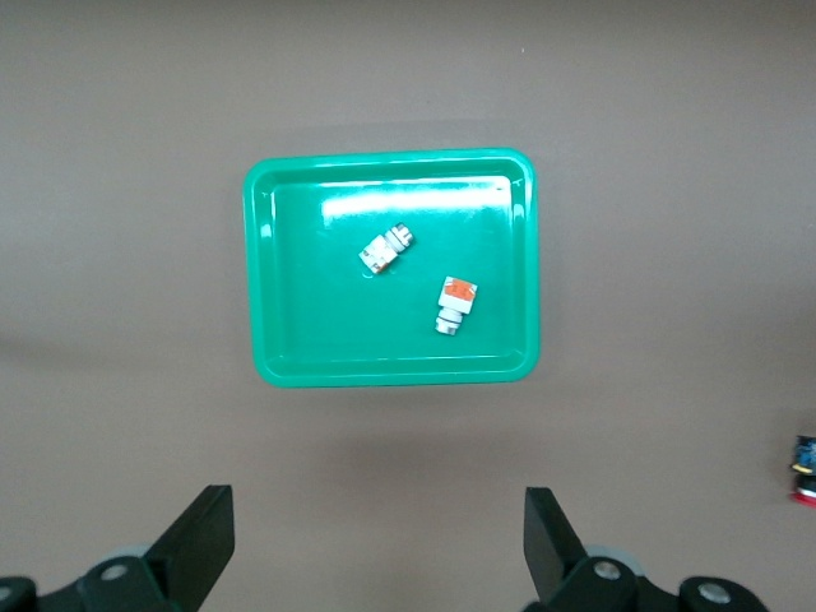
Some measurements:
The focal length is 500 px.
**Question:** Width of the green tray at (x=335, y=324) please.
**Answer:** My estimate is 13.0 inches.

